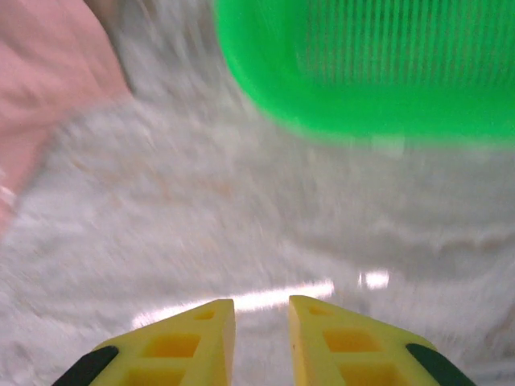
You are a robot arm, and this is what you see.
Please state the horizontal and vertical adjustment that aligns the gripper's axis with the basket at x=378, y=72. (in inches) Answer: 3.6in right; 2.1in up
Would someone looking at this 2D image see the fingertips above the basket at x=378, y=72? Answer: no
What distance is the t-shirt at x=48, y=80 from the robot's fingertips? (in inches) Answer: 10.7in
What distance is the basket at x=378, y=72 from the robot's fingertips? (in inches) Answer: 8.3in
